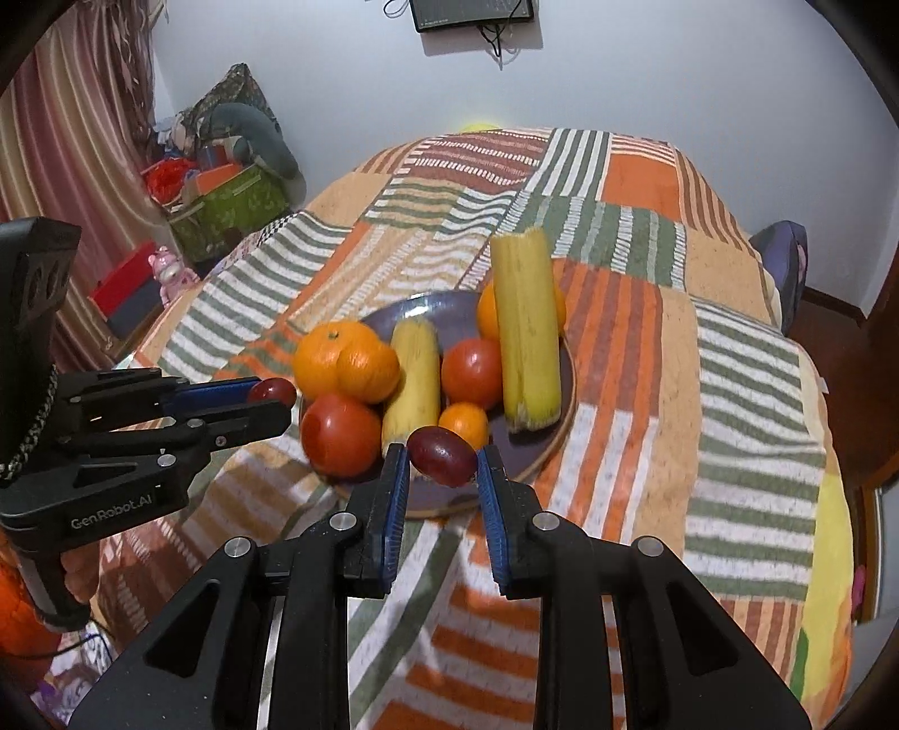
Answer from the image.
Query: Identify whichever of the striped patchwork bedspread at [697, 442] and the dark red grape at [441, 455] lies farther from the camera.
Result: The striped patchwork bedspread, it's more distant.
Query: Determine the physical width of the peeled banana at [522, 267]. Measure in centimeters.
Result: Best guess: 3.2 centimeters.
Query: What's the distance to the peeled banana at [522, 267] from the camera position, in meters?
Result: Maybe 0.170 meters.
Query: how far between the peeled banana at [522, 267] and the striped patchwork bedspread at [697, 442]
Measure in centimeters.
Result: I'd say 15.7 centimeters.
